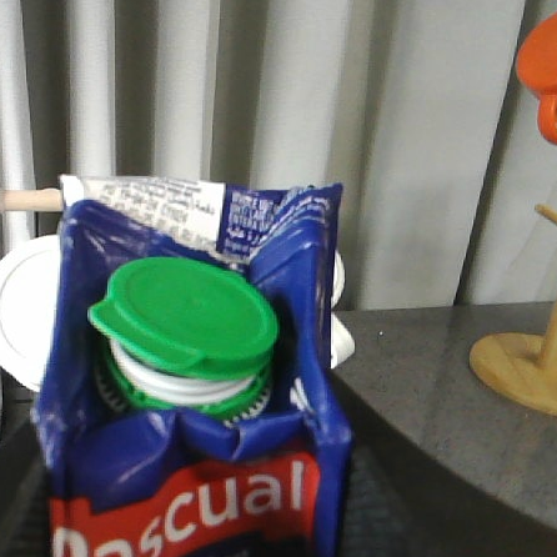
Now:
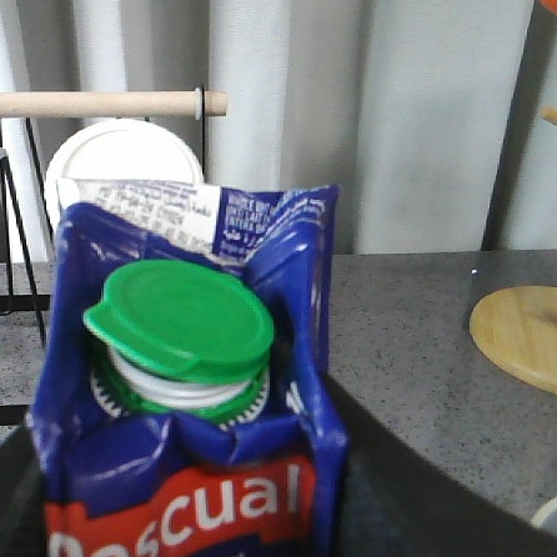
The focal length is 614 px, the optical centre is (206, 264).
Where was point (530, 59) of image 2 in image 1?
[491, 161]
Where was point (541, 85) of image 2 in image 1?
[498, 180]
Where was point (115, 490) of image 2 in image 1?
on the gripper
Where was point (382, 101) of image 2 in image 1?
[384, 190]
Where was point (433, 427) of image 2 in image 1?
[476, 444]
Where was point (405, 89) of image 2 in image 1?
[403, 181]
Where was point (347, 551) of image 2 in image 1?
on the gripper
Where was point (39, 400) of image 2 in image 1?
on the gripper
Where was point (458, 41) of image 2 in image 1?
[444, 147]
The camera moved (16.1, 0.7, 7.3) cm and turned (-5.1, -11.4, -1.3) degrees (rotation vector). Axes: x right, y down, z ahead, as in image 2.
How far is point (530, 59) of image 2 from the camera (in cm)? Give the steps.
In image 1: (491, 161)
Lens distortion: small
Corrected for the turn = (491, 161) rotated by (5.1, 11.4, 1.3) degrees = (669, 96)
Shift in x = 669 - 530 = 139 px
Pixels from centre = 669 - 206 = 463 px
Depth = (focal length * move right - pixels from centre * move ahead) / shift = (614 * 16.1 - 463 * 7.3) / 139 = (9885.4 - 3379.9) / 139 = 6505.5 / 139 = 46.8 cm
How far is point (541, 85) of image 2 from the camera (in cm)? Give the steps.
In image 1: (498, 180)
Lens distortion: small
Corrected for the turn = (498, 180) rotated by (5.1, 11.4, 1.3) degrees = (676, 118)
Shift in x = 676 - 541 = 135 px
Pixels from centre = 676 - 206 = 470 px
Depth = (focal length * move right - pixels from centre * move ahead) / shift = (614 * 16.1 - 470 * 7.3) / 135 = (9885.4 - 3431) / 135 = 6454.4 / 135 = 47.8 cm
